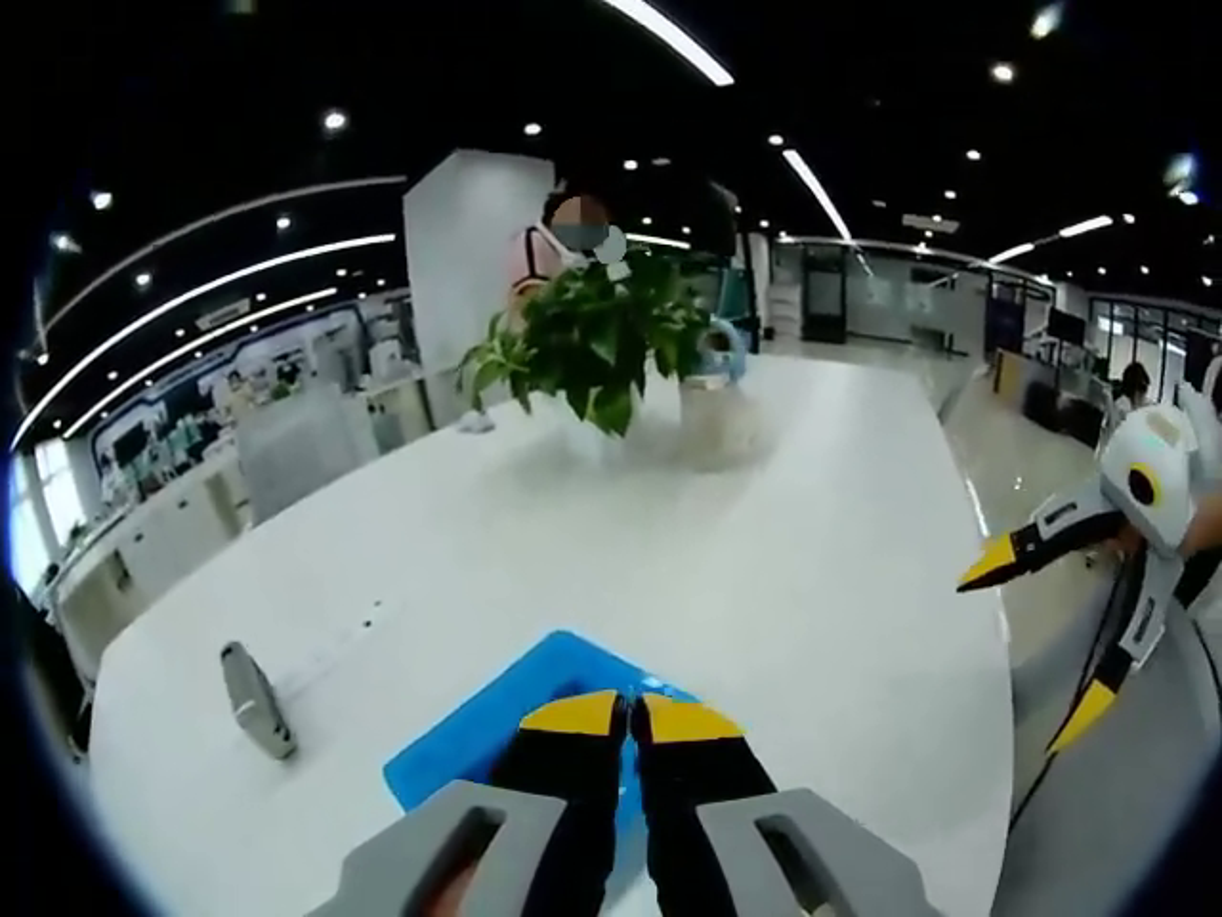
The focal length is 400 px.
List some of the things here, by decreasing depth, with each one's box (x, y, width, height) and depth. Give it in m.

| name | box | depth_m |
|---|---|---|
| white cabinet | [361, 378, 71, 65] | 2.976 |
| green potted plant | [458, 250, 252, 187] | 0.491 |
| blue folder | [384, 630, 311, 207] | 0.212 |

